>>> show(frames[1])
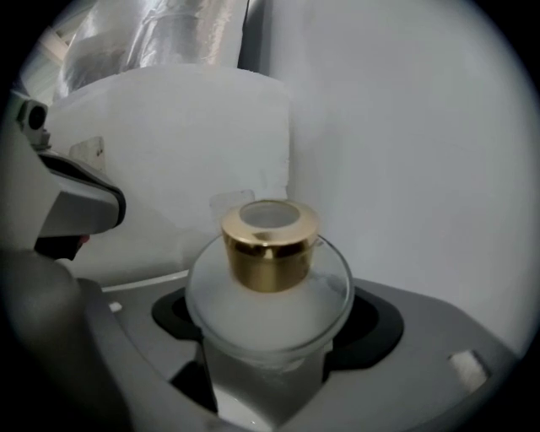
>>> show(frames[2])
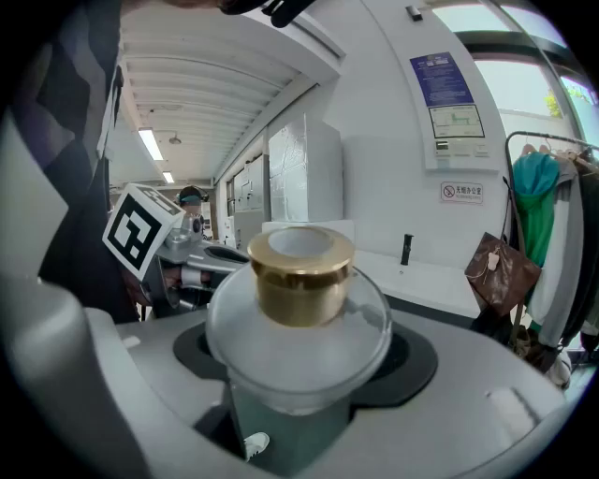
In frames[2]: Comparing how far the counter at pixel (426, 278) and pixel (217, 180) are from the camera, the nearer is the counter at pixel (426, 278).
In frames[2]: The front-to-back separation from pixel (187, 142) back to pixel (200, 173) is 1.752 meters.
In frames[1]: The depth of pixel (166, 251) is 0.130 meters.
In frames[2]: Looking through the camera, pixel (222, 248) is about 0.181 meters away.
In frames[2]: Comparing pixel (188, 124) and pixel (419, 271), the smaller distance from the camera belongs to pixel (419, 271).
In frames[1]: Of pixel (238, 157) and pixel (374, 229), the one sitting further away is pixel (238, 157).
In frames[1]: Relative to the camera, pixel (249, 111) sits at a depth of 0.131 meters.
